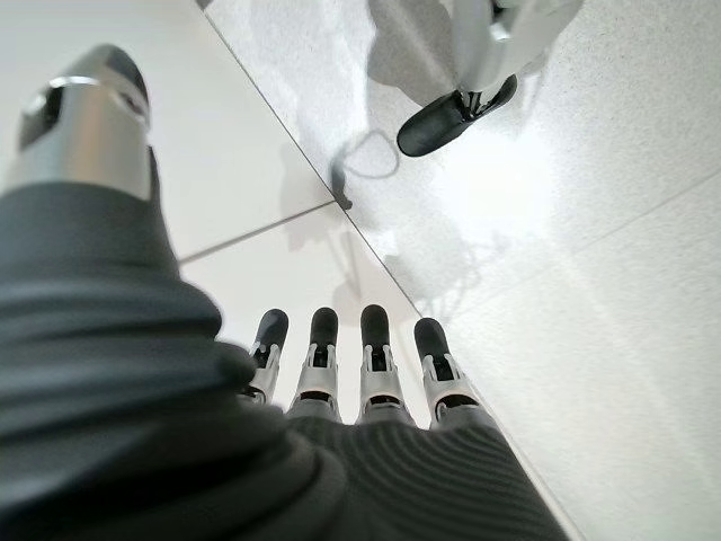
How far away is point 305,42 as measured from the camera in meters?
0.557

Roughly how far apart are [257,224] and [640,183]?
570 mm

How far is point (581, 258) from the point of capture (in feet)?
1.881

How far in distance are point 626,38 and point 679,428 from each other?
0.624m

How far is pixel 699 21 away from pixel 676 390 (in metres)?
0.551

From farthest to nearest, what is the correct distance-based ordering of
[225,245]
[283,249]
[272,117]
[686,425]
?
[686,425] > [272,117] > [283,249] > [225,245]

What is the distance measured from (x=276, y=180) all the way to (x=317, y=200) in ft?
0.300

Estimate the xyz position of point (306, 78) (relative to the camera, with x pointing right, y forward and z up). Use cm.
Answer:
(-4.7, 56.8, 27.1)

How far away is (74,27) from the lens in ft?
0.775

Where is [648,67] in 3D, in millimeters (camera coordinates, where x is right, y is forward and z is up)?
(427, 500, 249)

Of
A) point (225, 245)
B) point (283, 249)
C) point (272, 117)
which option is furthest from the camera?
point (272, 117)

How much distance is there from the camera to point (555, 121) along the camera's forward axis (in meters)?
0.535

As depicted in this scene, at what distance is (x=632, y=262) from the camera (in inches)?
22.12

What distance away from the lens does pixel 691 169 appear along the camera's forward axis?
51.9 cm

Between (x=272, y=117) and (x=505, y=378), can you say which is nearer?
(x=272, y=117)

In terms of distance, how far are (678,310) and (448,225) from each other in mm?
370

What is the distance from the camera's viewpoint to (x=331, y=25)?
21.49 inches

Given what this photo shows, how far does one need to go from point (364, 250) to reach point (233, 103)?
0.251m

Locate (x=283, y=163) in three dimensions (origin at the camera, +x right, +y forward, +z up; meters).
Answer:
(-0.064, 0.425, 0.102)

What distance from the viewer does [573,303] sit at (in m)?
0.592

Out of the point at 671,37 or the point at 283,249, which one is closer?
the point at 283,249

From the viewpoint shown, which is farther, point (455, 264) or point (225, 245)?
point (455, 264)

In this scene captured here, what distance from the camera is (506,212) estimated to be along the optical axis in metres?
0.576
